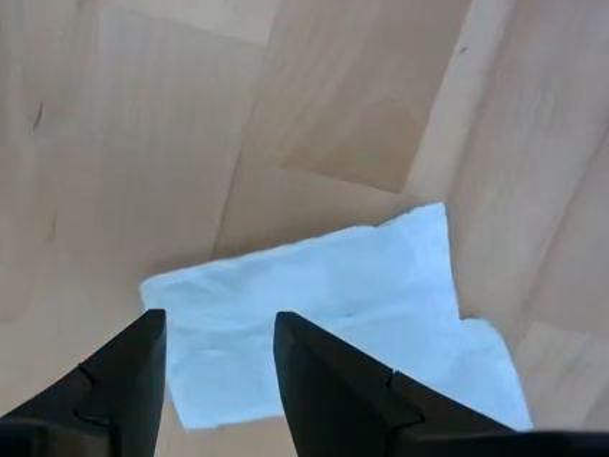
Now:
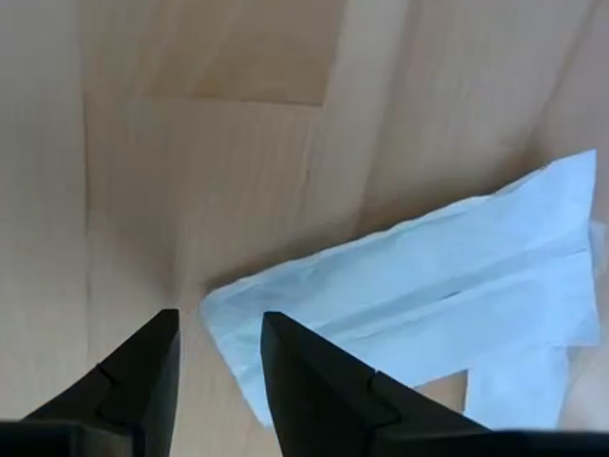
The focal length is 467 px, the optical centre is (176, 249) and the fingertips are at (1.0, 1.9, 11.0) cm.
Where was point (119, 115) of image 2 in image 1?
[258, 176]
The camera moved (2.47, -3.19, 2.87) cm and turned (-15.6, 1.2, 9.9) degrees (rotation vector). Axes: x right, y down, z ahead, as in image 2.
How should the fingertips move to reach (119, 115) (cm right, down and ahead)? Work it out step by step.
Same point in image 1: (258, 176)
Lens distortion: small
With the camera's turn undone = (258, 176) rotated by (15.6, -1.2, -9.9) degrees = (228, 24)
Disparity in x = 228 - 119 = 109 px
Pixels from centre = 228 - 176 = 52 px
Depth = (focal length · move right - pixels from centre · move ahead) / disparity = (467 · 2.47 - 52 · 2.87) / 109 = (1153.49 - 149.24) / 109 = 1004.25 / 109 = 9.2 cm
Right of the camera = (x - centre x) · depth / focal length = (119 - 176) · 9.2 / 467 = -1.1 cm
Down from the camera = (y - centre y) · depth / focal length = (115 - 249) · 9.2 / 467 = -2.6 cm
From the fingertips = (right, down, depth) - fingertips = (-1.1, -2.6, 9.2) - (1.0, 1.9, 11.0) = (-2.1, -4.5, -1.8) cm
Between the fingers? no
